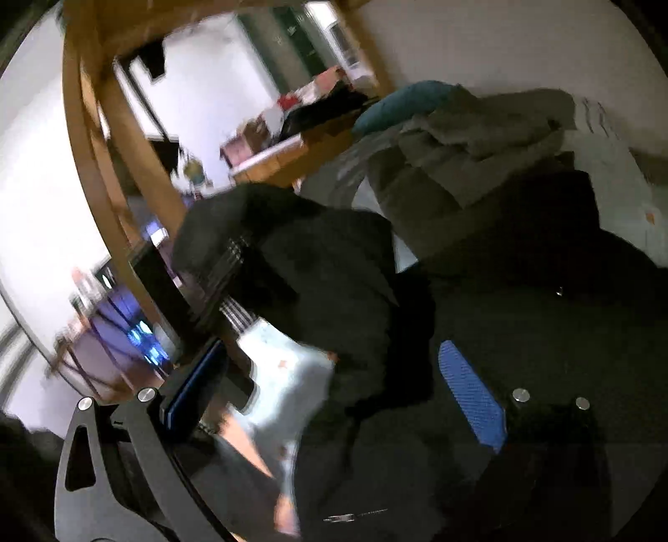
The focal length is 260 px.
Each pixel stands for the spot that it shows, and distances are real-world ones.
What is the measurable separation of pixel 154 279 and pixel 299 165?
2.765 ft

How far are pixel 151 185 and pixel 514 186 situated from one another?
0.82 m

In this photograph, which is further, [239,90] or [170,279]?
[239,90]

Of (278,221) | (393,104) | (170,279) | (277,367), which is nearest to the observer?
(170,279)

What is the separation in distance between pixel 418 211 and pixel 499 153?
0.20 meters

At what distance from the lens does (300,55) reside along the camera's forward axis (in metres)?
1.38

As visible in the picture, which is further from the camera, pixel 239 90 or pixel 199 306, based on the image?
pixel 239 90

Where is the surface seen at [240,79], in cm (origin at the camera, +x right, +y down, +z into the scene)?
(-76.9, -160.4, 160.5)

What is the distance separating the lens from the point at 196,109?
1509 millimetres

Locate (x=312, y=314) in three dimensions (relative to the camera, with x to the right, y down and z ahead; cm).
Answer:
(-1.9, 4.6, 25.8)

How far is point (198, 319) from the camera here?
8.04 inches

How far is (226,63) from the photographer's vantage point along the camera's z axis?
1.49 m

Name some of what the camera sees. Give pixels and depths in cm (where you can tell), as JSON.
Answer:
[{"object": "white patterned sheet", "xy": [288, 367], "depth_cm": 41.5}, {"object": "wooden bed frame post", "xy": [96, 166]}, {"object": "teal pillow", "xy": [401, 104], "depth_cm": 71.3}]

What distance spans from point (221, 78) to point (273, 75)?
45.2 cm

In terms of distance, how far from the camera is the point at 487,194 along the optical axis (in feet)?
1.14

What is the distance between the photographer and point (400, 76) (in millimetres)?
979

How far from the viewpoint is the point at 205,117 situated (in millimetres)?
1570

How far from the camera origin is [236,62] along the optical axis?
1530 millimetres
